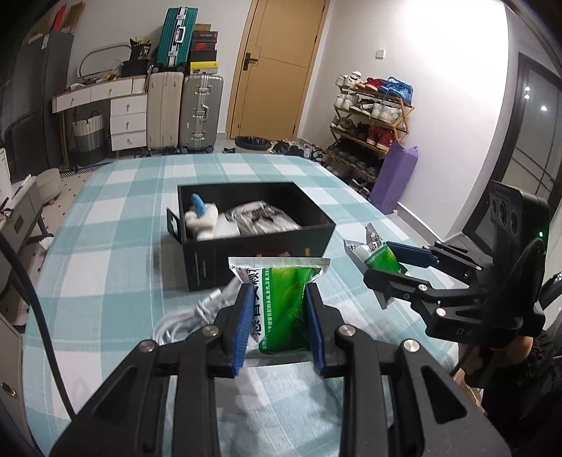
From the viewpoint of this photo, point (x=273, y=74) is 1.96 m away.
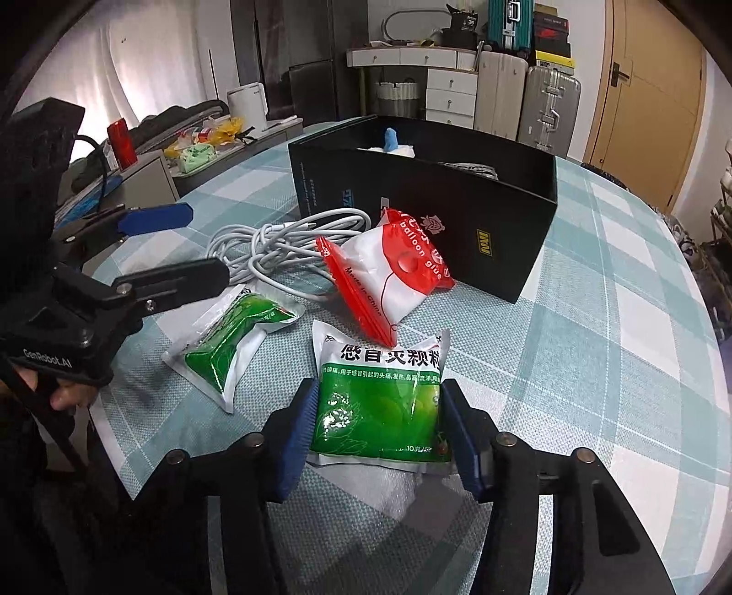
From the viewpoint of this photo, point (x=256, y=205) is 0.25 m away.
